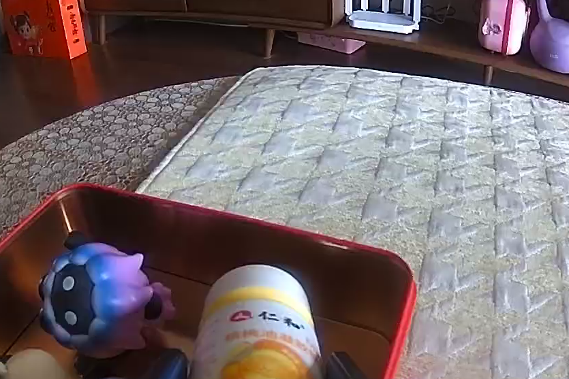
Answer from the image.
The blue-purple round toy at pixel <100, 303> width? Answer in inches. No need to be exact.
2 inches

